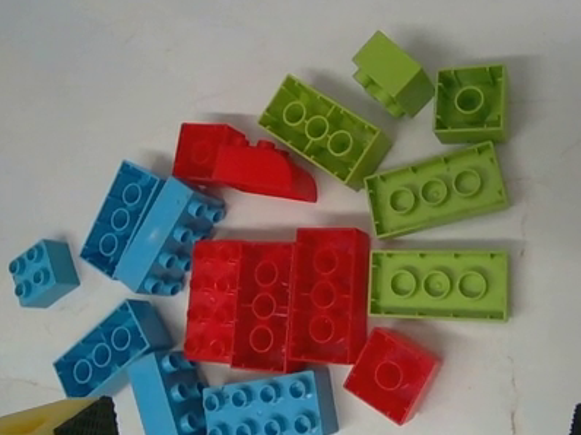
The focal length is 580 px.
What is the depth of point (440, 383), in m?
0.267
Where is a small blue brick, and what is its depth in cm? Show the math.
Pixel: (91, 370)
Endpoints: (65, 391), (158, 314)
Size in the image = √((158 - 65)² + (391 - 314)²) = 121 px
Actual size ≈ 6.9 cm
Depth = focal length · actual size / size in the image = 580 · 6.9 / 121 = 33.1 cm
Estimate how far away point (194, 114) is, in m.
0.349
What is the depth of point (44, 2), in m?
0.421
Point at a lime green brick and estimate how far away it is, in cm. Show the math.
Pixel: (434, 283)
Endpoints: (369, 283), (508, 286)
Size in the image = √((508 - 369)² + (286 - 283)²) = 139 px
Actual size ≈ 6.4 cm
Depth = focal length · actual size / size in the image = 580 · 6.4 / 139 = 26.7 cm
